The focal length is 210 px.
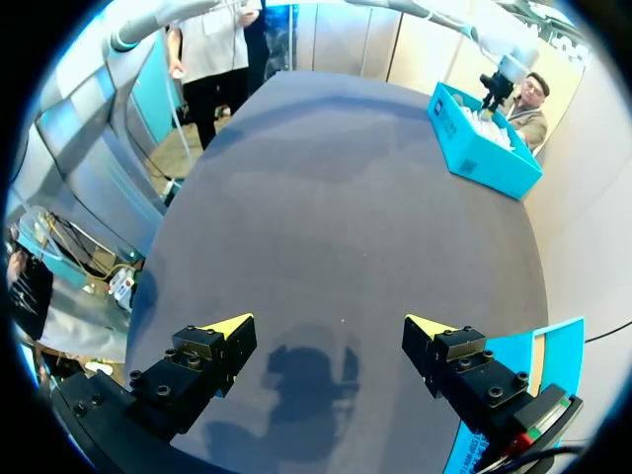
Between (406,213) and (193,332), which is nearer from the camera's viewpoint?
(193,332)

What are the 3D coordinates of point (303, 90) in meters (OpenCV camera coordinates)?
(-0.096, -0.556, 0.605)

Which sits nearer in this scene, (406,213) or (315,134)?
(406,213)

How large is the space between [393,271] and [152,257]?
0.46 metres

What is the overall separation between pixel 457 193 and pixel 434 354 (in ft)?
1.54

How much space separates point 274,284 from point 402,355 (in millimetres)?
227

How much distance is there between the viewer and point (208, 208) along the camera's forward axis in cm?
36.0

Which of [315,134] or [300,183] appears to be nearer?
[300,183]

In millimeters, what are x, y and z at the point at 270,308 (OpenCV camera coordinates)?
(-90, 98, 292)

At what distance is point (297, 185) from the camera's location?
39.6 cm

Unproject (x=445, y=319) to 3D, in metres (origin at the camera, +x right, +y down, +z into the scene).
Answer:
(0.198, 0.130, 0.298)

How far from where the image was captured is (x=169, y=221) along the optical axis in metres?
0.34

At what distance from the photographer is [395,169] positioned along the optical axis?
17.22 inches

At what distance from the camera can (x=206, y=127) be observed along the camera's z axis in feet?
3.38

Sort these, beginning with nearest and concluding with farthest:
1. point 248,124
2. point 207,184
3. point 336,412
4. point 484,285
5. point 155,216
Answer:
point 336,412 < point 484,285 < point 207,184 < point 248,124 < point 155,216

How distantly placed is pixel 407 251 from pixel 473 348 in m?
0.30

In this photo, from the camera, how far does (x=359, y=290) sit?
1.030ft

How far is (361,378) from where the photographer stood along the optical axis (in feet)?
0.84

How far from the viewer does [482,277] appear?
33.5 cm

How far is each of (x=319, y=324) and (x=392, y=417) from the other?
0.644 feet

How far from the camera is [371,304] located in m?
0.31

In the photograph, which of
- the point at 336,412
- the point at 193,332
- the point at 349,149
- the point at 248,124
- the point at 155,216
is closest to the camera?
the point at 193,332

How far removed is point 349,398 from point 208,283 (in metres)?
0.28
